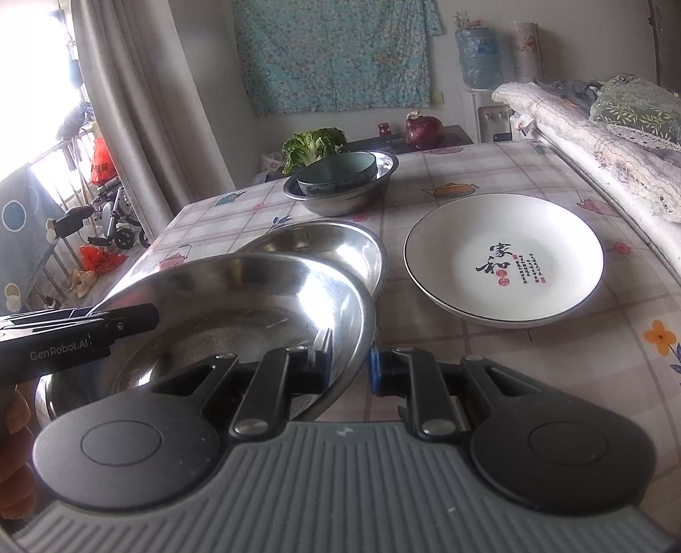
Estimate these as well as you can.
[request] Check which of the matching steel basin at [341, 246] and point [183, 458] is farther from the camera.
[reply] the matching steel basin at [341, 246]
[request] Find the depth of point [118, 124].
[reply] around 120.6 cm
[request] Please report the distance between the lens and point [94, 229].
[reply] around 161.8 cm
